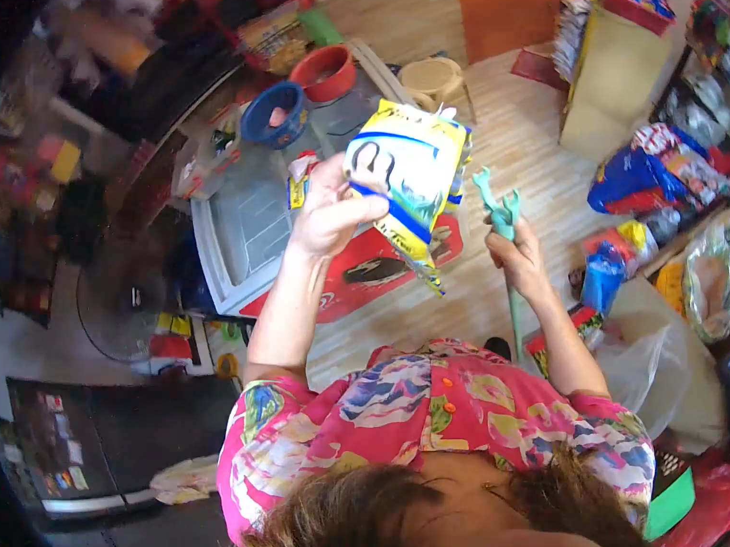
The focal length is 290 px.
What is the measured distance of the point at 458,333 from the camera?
141.4 cm

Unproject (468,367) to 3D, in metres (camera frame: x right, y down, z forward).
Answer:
(0.123, 0.116, 0.328)

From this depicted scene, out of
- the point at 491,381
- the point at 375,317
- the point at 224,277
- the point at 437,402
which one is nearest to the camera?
the point at 437,402

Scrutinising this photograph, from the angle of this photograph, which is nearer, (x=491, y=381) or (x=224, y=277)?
(x=491, y=381)

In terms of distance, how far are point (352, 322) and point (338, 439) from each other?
1167 millimetres

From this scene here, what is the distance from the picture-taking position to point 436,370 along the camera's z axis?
1.023 feet

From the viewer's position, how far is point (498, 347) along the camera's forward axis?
3.680 ft

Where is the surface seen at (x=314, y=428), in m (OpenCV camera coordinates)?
(-0.049, 0.137, 0.232)

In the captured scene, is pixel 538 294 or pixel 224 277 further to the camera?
pixel 224 277

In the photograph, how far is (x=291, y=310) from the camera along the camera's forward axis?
1.007 feet

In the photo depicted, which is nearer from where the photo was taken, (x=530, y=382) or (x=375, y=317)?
(x=530, y=382)

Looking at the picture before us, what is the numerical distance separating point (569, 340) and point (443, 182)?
27.5 centimetres

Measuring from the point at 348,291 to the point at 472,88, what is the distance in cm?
142.8

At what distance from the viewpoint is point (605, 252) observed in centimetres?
67.7

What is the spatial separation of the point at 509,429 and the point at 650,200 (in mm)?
1179

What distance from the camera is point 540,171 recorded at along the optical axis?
1.219 meters

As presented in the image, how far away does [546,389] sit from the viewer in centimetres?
26.3

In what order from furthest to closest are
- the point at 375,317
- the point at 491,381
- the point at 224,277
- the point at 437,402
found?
the point at 375,317
the point at 224,277
the point at 491,381
the point at 437,402

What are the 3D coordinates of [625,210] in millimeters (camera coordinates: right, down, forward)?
(1120, -282, 879)

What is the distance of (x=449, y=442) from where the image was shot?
0.208m

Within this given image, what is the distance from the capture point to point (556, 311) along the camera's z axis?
0.301m

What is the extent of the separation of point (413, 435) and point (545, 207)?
1.346 m

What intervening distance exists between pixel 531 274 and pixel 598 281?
0.705m
